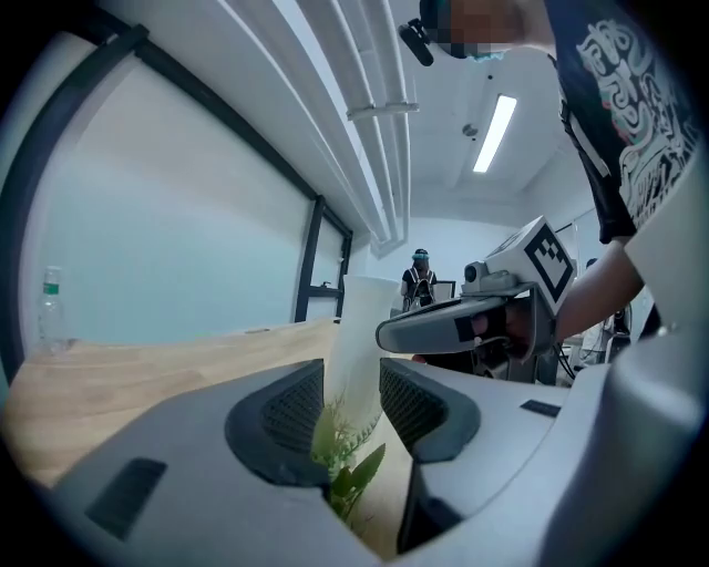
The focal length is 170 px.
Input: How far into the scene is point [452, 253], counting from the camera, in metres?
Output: The camera is 2.820 metres from point [452, 253].
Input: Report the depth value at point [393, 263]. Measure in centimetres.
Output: Roughly 314.0 centimetres.
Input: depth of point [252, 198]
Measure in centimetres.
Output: I'd say 88.2 centimetres.
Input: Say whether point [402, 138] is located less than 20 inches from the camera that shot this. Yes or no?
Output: no
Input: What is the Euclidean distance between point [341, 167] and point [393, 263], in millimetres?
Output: About 2123 millimetres.
